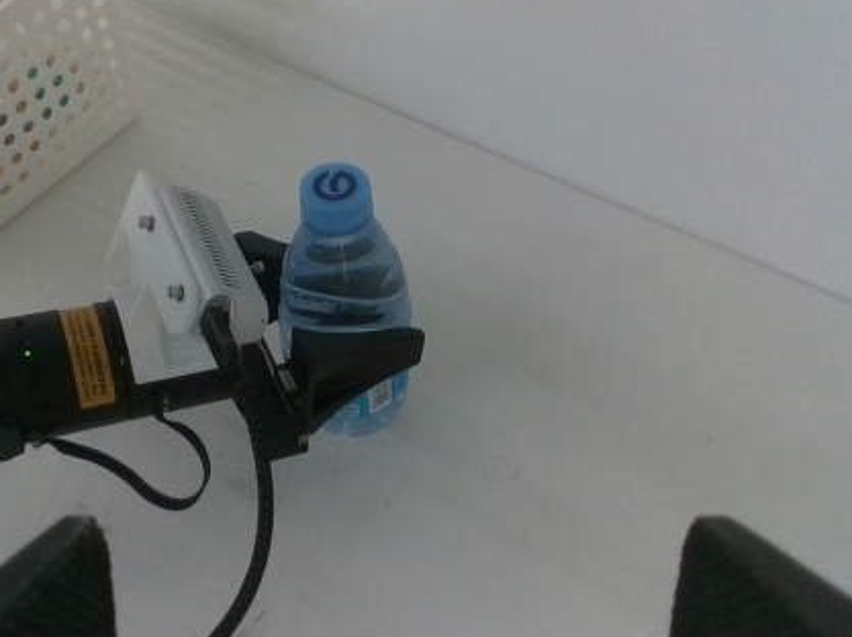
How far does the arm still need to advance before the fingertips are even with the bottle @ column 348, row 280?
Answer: about 11.2 inches
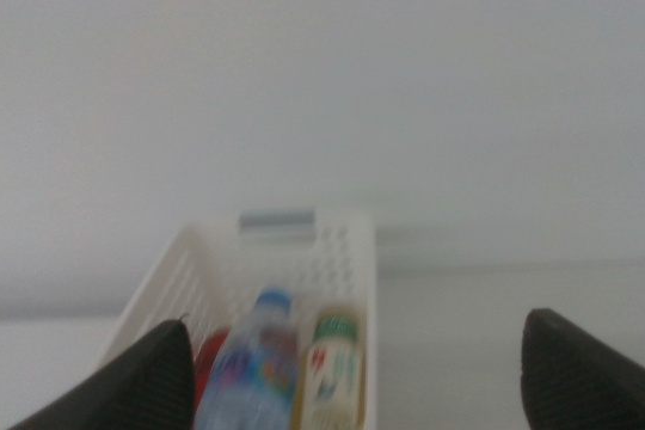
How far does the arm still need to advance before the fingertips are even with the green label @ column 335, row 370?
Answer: about 10.5 inches
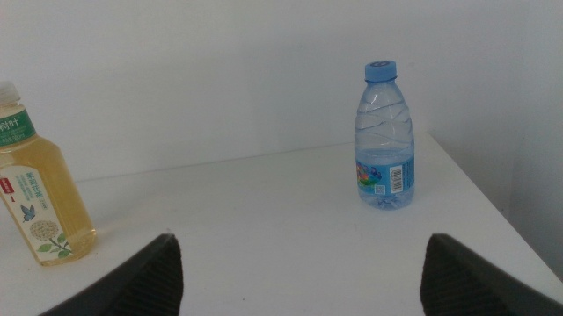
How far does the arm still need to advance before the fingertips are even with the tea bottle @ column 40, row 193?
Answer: about 11.1 inches
